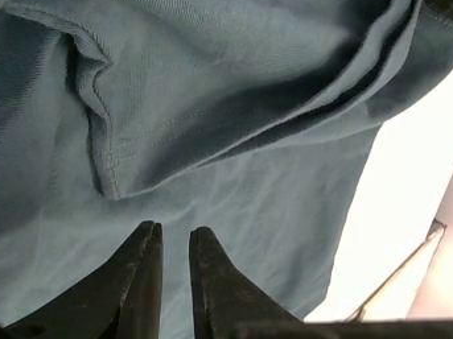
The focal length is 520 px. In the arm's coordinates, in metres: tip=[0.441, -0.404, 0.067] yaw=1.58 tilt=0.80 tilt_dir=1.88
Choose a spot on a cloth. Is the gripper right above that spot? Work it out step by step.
Cloth: pixel (42, 46)
Going straight down, the gripper lands at: (108, 171)
Offset right in the picture ~ -0.016 m
Offset up in the picture ~ 0.051 m
Picture right, in the arm's axes = (cos(yaw), sin(yaw)) = (cos(1.58), sin(1.58)) = (-0.009, 1.000)
Picture up, in the arm's axes = (-sin(yaw), cos(yaw)) = (-1.000, -0.009)
Move = offset right * picture right + offset up * picture up = -0.016 * (-0.009, 1.000) + 0.051 * (-1.000, -0.009) = (-0.051, -0.016) m
Target = tip + move = (0.441, -0.404) + (-0.051, -0.016) = (0.390, -0.420) m
Distance to move = sqrt((-0.051)**2 + (-0.016)**2) = 0.053 m
Lined up (within 0.02 m)? 0.053 >= 0.02, so no
